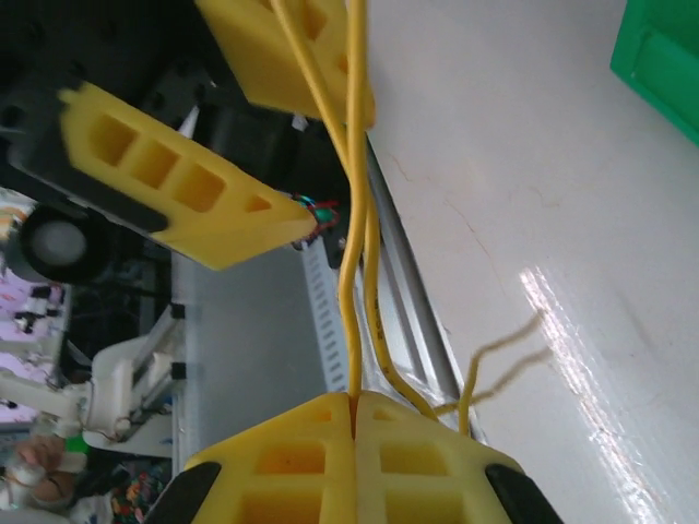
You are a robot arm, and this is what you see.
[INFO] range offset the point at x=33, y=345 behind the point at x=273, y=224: 2.648 meters
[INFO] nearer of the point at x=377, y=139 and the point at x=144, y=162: the point at x=144, y=162
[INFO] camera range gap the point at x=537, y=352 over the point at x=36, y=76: 0.140 meters
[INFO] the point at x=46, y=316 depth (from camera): 3.247 meters
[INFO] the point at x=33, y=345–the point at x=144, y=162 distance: 3.363 meters
